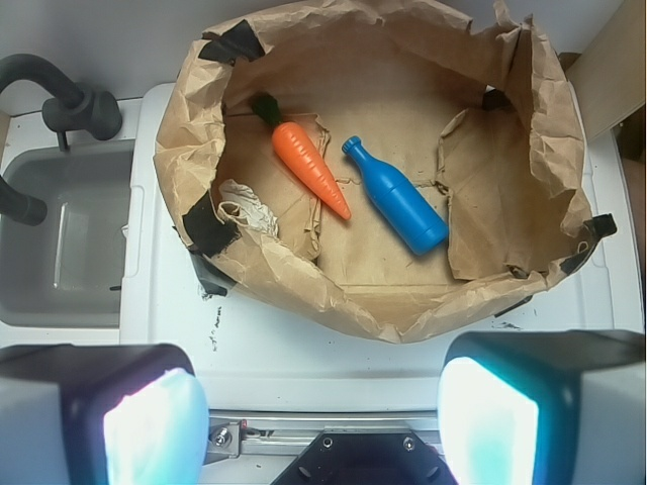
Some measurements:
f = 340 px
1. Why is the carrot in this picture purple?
The carrot isn't purple; it's orange with a dark green top.
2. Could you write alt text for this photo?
Looking down into an open, crumpled brown paper container holding a few toy-like items, on a white surface beside a sink.
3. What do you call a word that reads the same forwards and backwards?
A palindrome
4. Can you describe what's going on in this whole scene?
A camera looks down past two gripper fingers with glowing, bluish-white faces at a brown paper-lined container held with black tape. Inside are an orange carrot, a blue bottle and something pale and crumpled. A grey sink with a dark tap sits on the left, next to a white surface.
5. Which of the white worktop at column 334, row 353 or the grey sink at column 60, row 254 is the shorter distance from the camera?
the white worktop
